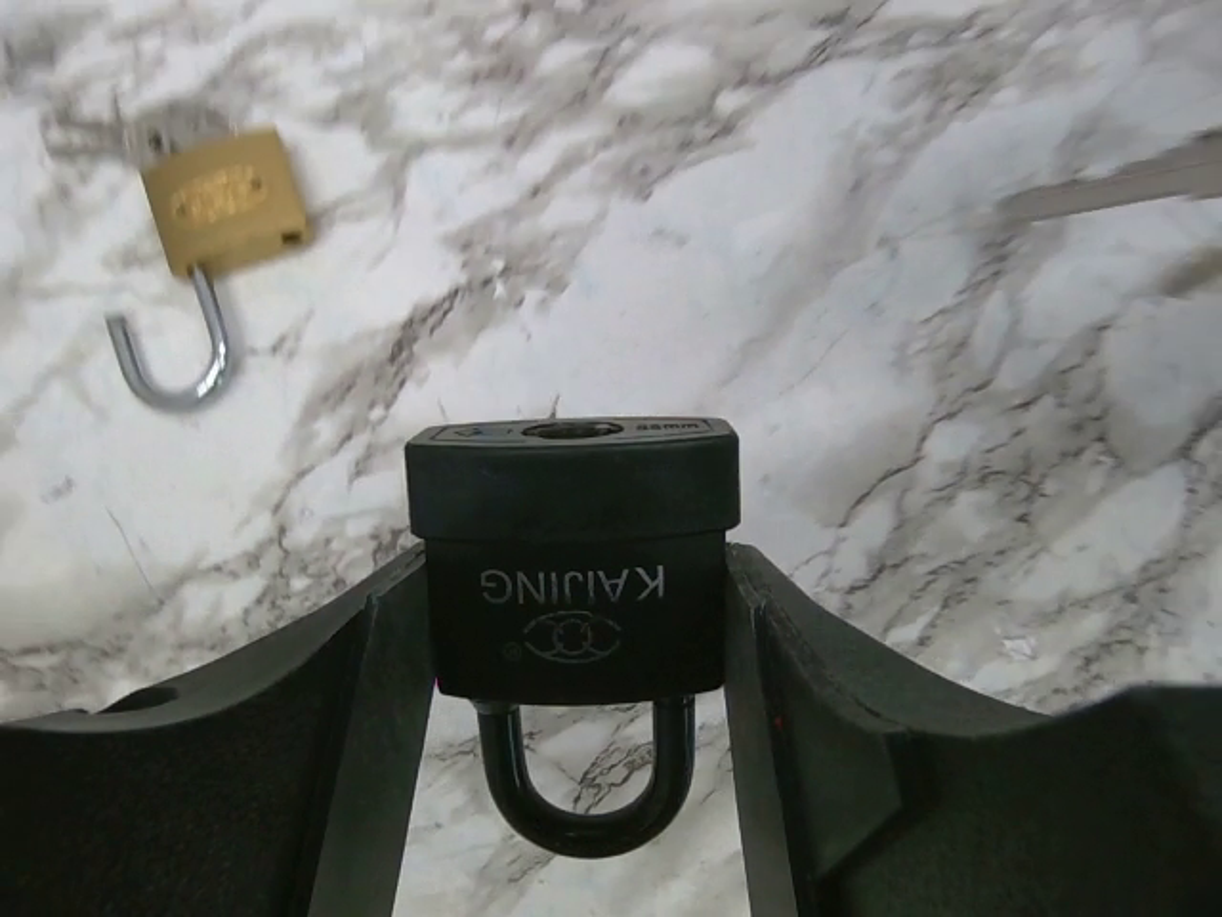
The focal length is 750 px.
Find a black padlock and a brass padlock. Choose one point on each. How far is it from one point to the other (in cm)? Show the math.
Black padlock: pixel (575, 533), depth ≈ 12.1 cm
Brass padlock: pixel (226, 205), depth ≈ 24.5 cm
Offset in the image plane ≈ 15.6 cm
Depth offset = 24.5 - 12.1 = 12.4 cm
Total distance = √(offset in the image plane² + depth offset²) = √(15.6² + 12.4²) = 19.9 cm
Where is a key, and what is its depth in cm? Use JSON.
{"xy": [1051, 201], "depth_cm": 27.2}
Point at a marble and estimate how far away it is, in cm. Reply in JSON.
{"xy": [587, 205], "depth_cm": 26.6}
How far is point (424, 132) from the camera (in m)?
0.269
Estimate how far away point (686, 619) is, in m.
0.128
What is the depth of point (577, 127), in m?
0.271
